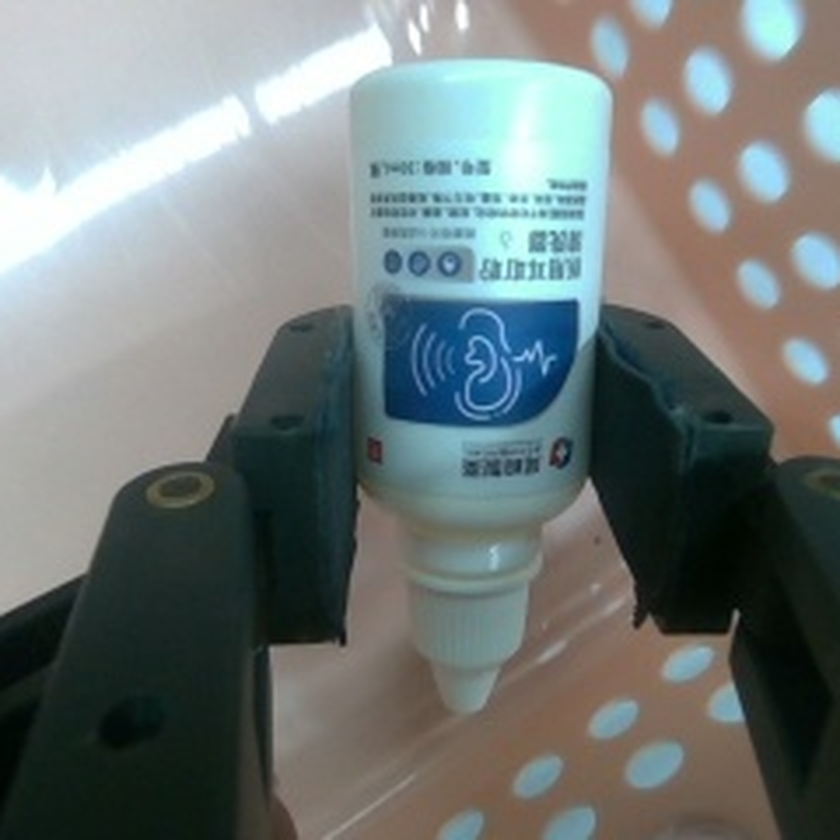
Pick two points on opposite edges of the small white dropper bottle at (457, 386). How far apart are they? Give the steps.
Real size ≈ 3.0 cm
Opposite edges: (358, 386), (589, 386)
Size in pixels = 589 − 358 = 231 px
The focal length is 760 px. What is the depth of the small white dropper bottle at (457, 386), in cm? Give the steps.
Distance = focal length × real size / size in pixels = 760 × 3.0 / 231 = 9.9 cm
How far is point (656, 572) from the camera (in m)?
0.082
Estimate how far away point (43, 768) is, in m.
0.047
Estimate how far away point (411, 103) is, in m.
0.089
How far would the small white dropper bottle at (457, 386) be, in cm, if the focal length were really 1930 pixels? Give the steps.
Distance = focal length × real size / size in pixels = 1930 × 3.0 / 231 = 25.1 cm
